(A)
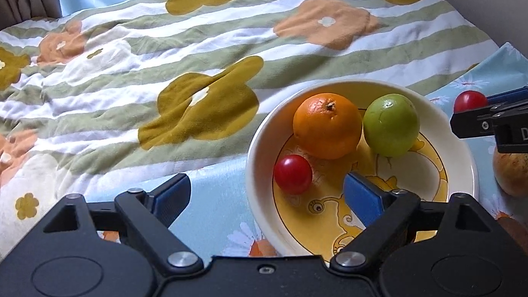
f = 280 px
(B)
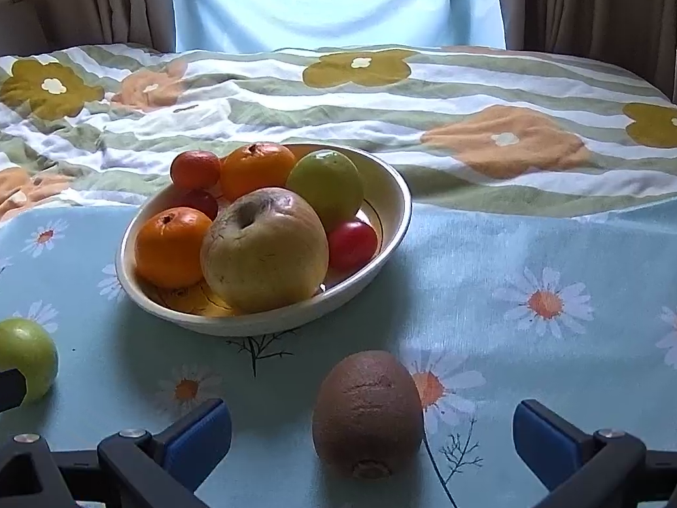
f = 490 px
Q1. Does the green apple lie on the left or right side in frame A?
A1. right

